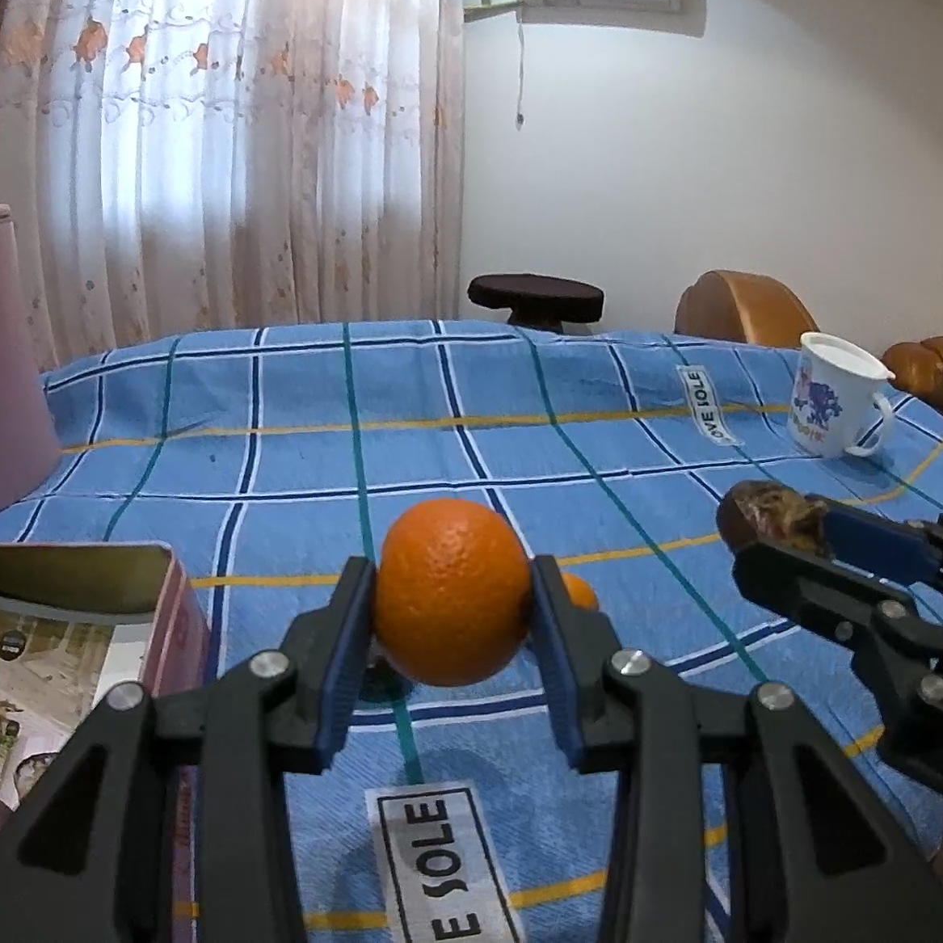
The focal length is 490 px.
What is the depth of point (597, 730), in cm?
6.5
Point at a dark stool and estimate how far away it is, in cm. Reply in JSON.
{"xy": [543, 302], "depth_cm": 196.6}
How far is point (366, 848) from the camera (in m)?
0.115
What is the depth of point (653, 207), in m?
2.104
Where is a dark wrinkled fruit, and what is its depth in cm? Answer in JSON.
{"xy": [754, 511], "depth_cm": 12.2}
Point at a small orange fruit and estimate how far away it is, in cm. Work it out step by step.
Position in the image: (453, 587)
Opposite edges: (375, 592), (529, 592)
Apparent span = 529 - 375 = 154 px
Physical span ≈ 3.4 cm
Distance from the camera = focal length · physical span / apparent span = 490 · 3.4 / 154 = 10.8 cm
